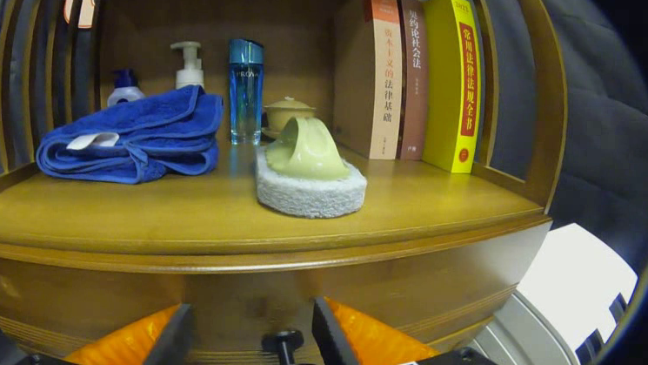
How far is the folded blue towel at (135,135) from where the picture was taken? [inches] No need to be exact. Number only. 8
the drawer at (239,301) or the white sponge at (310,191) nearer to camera drawer
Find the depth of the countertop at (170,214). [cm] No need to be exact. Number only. 16
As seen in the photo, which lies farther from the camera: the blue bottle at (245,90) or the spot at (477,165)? blue bottle at (245,90)
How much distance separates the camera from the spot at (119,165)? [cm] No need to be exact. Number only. 20
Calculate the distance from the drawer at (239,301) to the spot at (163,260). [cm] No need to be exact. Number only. 5
